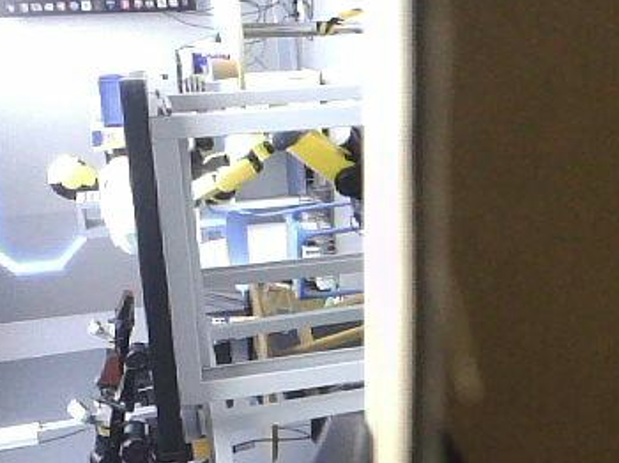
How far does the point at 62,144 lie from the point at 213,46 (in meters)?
3.013

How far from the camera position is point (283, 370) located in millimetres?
1863

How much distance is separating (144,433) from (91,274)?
4.717m

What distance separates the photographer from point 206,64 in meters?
3.583

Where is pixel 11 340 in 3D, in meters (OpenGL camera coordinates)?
(-2.099, -0.775, -6.402)

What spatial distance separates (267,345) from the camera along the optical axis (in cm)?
342.5

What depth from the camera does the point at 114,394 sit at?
6.754ft

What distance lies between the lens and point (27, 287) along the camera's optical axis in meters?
6.592

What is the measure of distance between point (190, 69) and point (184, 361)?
1.982 metres

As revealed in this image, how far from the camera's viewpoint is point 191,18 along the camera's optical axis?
6.264m

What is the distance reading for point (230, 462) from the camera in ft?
6.595

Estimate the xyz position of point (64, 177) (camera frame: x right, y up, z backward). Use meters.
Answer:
(-0.965, 0.213, -3.572)

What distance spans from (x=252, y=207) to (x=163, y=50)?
158.3 centimetres

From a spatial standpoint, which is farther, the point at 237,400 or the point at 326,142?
the point at 326,142

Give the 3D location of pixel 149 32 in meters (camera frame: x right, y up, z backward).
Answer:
(-1.104, 1.385, -6.246)

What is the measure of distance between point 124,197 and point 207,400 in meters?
0.695

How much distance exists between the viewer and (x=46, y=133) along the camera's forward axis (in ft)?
20.714

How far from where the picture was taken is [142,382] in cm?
212.1

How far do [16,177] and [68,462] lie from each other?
285.3 centimetres

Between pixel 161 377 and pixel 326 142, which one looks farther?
pixel 326 142
